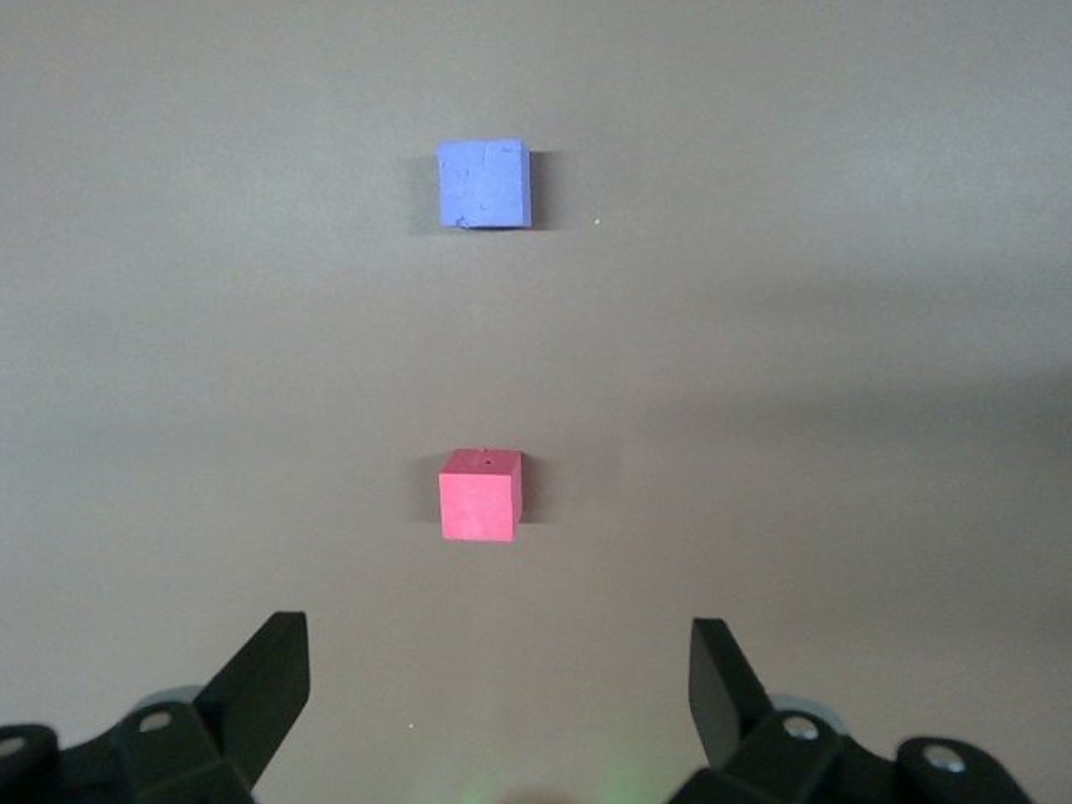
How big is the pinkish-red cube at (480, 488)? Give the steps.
Actual span ~ 7.8 cm
Opposite edges: (480, 449), (480, 540)
Span in pixels = 540 - 449 = 91 px
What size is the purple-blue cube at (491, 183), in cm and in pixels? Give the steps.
Actual span ~ 6.3 cm
Opposite edges: (440, 186), (527, 182)
Span in pixels = sqrt((527 - 440)**2 + (186 - 182)**2) = 87 px
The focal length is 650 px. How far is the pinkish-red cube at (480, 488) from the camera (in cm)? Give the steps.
Depth = focal length * actual span / span in pixels = 650 * 7.8 / 91 = 55.7 cm
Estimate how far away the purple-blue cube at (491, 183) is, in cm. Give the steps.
Depth = focal length * actual span / span in pixels = 650 * 6.3 / 87 = 47.1 cm
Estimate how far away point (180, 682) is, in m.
0.68
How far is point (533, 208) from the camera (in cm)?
52.2
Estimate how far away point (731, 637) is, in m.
0.14
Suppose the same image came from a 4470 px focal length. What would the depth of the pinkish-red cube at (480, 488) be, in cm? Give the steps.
Depth = focal length * actual span / span in pixels = 4470 * 7.8 / 91 = 383.1 cm
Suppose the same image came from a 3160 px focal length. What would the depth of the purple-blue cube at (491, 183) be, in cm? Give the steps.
Depth = focal length * actual span / span in pixels = 3160 * 6.3 / 87 = 228.8 cm
